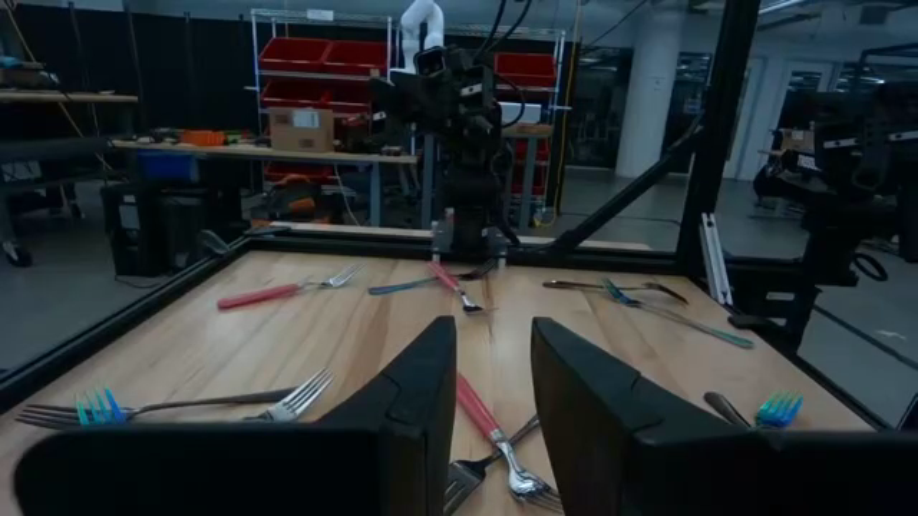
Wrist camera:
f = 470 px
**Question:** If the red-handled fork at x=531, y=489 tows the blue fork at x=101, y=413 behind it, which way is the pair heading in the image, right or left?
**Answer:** right

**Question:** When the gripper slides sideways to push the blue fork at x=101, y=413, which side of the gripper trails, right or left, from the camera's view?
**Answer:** right

